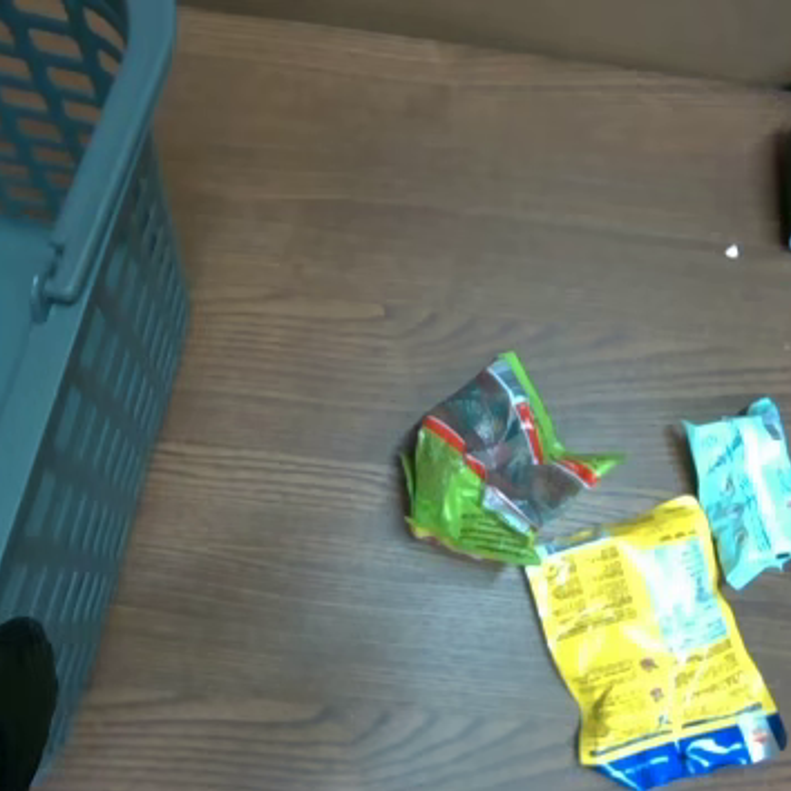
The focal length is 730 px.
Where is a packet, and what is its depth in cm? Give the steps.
Location: (662, 680)
Opposite edges: (565, 684), (734, 625)
Size in pixels = sqrt((734 - 565)^2 + (684 - 625)^2) = 179 px
Physical size ≈ 12.5 cm
Depth = focal length * physical size / size in pixels = 730 * 12.5 / 179 = 51.0 cm
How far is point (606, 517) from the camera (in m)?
0.522
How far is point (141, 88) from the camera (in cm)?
27.0
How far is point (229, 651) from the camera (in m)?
0.475
